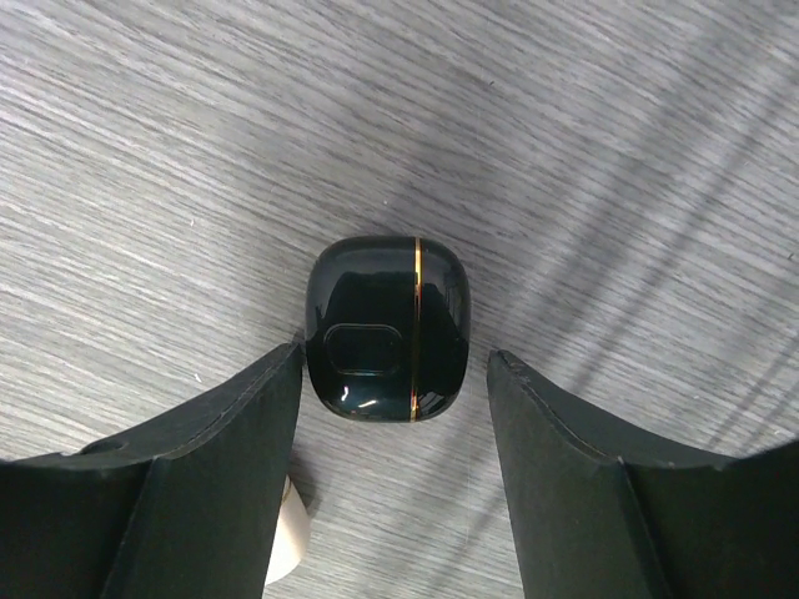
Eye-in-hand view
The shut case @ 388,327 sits 1 inch from the gripper's fingertips.
